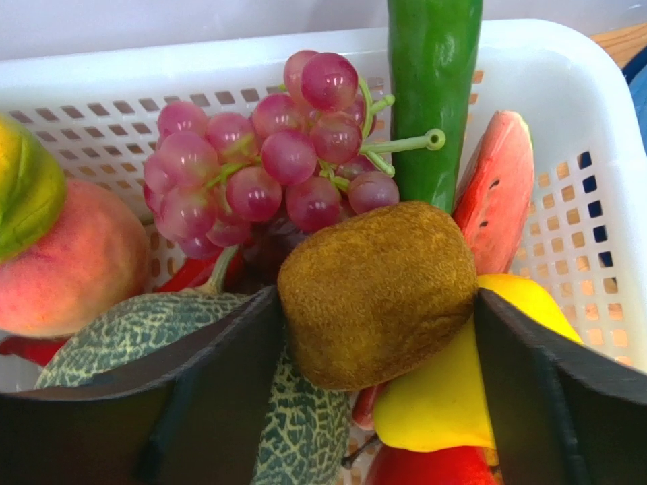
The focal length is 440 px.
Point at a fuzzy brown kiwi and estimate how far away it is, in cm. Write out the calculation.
Pixel: (377, 294)
Opposite edges: (288, 328), (474, 260)
Apparent size = √((474 - 288)² + (328 - 260)²) = 198 px
True size ≈ 5.7 cm
Depth = focal length × true size / apparent size = 440 × 5.7 / 198 = 12.7 cm
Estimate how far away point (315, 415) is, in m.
0.14
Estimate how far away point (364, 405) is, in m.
0.17
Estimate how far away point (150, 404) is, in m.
0.06
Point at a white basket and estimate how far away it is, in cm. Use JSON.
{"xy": [592, 111], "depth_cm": 16.9}
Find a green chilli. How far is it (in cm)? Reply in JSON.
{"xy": [433, 91], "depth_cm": 14.7}
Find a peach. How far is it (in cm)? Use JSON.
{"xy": [54, 272], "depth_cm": 18.1}
